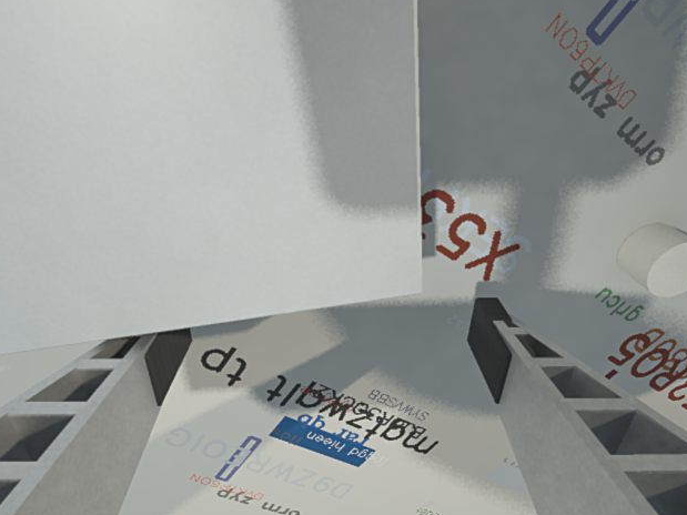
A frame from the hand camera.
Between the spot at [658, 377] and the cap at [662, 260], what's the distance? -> 0.075 m.
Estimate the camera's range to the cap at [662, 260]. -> 0.117 m.
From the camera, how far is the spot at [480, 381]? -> 0.154 m.
